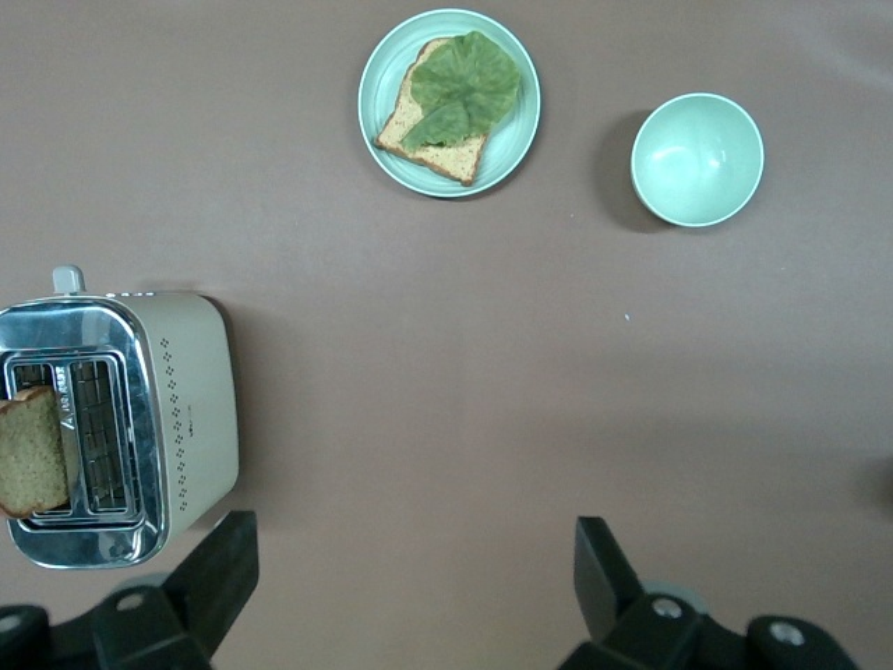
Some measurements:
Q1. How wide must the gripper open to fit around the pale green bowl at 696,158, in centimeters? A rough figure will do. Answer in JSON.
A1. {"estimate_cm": 14}

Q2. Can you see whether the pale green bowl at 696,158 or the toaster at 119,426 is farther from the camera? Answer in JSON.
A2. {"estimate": "pale green bowl"}

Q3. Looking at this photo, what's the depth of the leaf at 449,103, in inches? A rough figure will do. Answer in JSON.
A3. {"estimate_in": 23}

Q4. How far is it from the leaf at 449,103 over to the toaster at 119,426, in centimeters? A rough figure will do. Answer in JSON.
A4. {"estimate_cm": 46}

